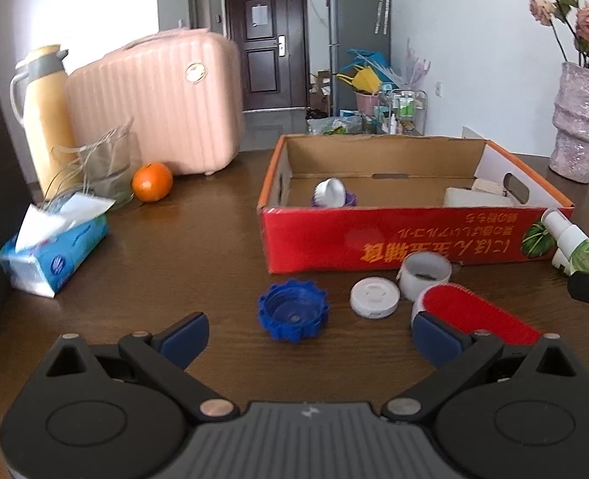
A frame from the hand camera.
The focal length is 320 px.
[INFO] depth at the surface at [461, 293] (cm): 23
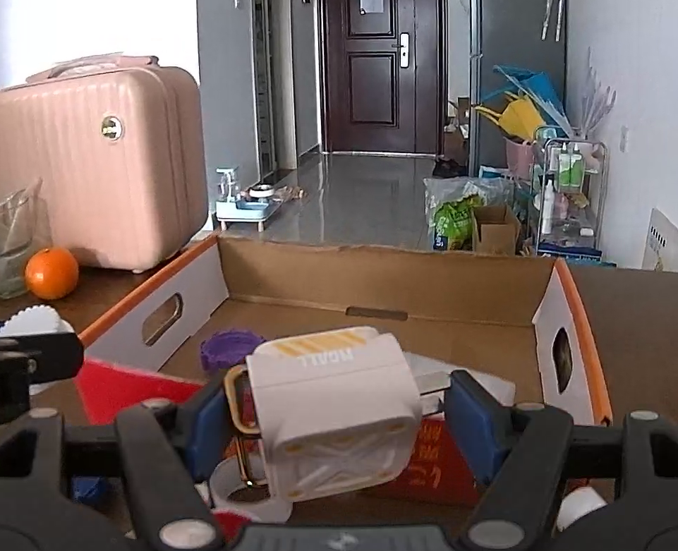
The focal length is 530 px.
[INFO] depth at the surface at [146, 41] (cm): 263
